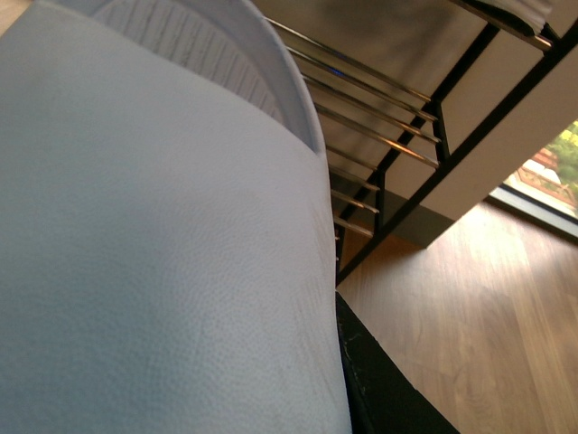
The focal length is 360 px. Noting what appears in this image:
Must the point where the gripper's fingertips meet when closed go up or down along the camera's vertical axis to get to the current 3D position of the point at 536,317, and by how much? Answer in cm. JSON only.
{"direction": "down", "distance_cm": 22.9}

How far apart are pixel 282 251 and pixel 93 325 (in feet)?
0.107

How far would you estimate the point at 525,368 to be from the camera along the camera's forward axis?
2.583ft

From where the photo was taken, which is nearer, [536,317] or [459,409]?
[459,409]

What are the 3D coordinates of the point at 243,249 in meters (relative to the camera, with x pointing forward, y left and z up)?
(0.062, 0.008, -0.005)

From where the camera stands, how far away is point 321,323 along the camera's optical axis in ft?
0.247

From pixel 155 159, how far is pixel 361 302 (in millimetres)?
666

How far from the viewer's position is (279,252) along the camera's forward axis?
67 millimetres

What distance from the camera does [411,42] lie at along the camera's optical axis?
0.450m

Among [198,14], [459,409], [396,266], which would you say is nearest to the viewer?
[198,14]

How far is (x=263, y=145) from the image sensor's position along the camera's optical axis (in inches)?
2.92

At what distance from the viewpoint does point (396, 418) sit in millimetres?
58

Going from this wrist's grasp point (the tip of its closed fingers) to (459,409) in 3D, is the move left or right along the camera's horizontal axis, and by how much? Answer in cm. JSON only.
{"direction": "right", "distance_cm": 29.6}

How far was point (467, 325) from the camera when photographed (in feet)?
2.567

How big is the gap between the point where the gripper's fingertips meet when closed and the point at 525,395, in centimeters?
86.3

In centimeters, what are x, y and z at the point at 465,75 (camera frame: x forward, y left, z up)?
(45.8, -22.6, 18.7)

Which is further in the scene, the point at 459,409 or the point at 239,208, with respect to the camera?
the point at 459,409

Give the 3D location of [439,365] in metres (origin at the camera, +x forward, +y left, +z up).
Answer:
(0.676, -0.284, -0.273)

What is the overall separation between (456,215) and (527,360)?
1.505 ft

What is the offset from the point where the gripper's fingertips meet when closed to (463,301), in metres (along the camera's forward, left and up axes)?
(0.729, -0.396, -0.163)

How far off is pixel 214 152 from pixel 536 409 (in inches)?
36.26

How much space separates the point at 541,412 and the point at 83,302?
36.87 inches

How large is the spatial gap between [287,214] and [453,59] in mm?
477

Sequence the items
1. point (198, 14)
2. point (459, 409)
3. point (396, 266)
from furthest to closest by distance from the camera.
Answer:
1. point (396, 266)
2. point (459, 409)
3. point (198, 14)

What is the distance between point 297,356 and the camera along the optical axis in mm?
67

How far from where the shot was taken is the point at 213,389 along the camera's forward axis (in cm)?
5.4

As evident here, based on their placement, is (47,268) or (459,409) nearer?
(47,268)
